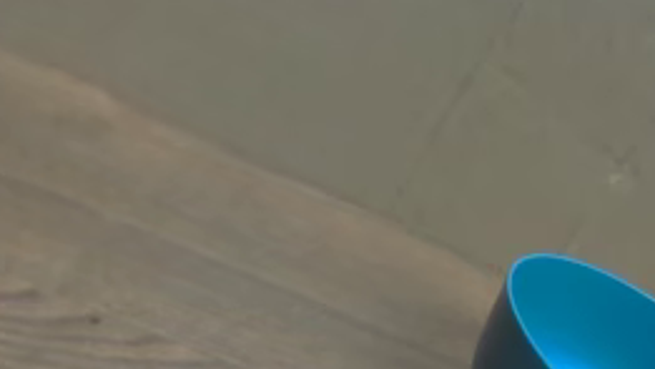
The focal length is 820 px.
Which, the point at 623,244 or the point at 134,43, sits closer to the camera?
the point at 134,43

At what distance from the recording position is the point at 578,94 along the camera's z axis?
24.28 inches

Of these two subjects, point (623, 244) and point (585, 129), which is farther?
point (623, 244)

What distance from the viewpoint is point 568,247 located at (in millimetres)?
668

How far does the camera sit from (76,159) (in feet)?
1.628

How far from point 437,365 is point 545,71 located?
0.244m

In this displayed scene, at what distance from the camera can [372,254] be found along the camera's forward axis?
57.8 cm

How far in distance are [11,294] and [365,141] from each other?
322 mm

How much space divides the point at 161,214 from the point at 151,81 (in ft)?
0.481

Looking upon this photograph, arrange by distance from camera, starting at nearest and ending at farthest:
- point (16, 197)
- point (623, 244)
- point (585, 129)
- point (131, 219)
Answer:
point (16, 197) < point (131, 219) < point (585, 129) < point (623, 244)

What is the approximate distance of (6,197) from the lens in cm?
42.9

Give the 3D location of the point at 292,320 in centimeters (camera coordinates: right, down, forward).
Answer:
(-2.0, 7.7, 45.8)

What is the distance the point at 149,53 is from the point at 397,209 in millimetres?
221

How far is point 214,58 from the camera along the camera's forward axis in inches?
23.47

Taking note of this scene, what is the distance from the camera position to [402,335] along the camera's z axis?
504mm

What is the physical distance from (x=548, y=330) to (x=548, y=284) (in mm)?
29

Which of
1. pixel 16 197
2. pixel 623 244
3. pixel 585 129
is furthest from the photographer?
pixel 623 244

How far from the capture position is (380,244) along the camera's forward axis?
23.70 inches

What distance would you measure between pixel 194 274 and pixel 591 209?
352 mm

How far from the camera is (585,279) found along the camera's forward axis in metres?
0.437

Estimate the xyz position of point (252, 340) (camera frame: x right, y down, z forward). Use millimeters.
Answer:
(-40, 82, 423)

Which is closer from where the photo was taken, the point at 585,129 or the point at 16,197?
the point at 16,197

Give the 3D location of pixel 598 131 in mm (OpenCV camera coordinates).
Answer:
(206, -39, 628)
